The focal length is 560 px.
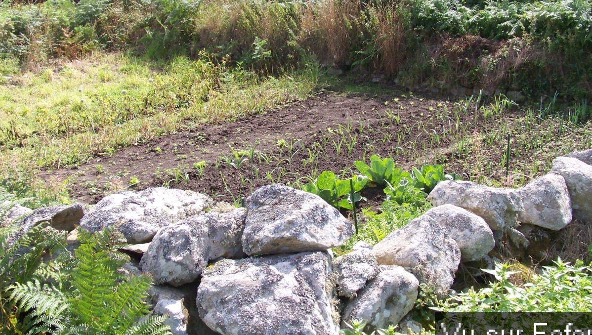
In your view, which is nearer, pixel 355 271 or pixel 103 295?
pixel 103 295

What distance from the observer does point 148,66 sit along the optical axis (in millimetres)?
9820

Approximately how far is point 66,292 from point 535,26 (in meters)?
6.51

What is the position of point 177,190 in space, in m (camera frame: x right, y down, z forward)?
(-0.84, 0.17, 3.95)

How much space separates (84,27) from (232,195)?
787 cm

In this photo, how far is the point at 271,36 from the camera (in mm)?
9215

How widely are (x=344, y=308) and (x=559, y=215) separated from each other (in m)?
1.80

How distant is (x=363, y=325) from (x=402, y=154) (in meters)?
3.34

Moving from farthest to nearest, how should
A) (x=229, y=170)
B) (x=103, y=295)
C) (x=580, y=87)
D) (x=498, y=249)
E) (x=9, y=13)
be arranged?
(x=9, y=13) > (x=580, y=87) > (x=229, y=170) > (x=498, y=249) > (x=103, y=295)

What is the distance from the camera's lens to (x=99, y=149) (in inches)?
247

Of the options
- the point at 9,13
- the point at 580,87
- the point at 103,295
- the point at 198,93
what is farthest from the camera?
the point at 9,13

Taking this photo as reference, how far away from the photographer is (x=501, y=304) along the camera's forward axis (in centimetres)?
253

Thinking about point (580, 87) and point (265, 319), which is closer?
point (265, 319)

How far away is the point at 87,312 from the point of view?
93.1 inches

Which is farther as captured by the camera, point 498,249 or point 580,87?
point 580,87

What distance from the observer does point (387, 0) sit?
331 inches

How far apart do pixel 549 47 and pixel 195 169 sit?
4.57m

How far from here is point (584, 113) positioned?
20.2ft

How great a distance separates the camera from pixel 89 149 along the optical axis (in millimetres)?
6264

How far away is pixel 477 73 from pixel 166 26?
614cm

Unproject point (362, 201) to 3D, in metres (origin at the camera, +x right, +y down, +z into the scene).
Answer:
(0.56, 0.28, 4.66)

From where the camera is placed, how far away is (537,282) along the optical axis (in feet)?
9.36

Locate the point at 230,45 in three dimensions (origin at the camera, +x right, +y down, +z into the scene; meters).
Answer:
(-1.12, -2.09, 9.49)
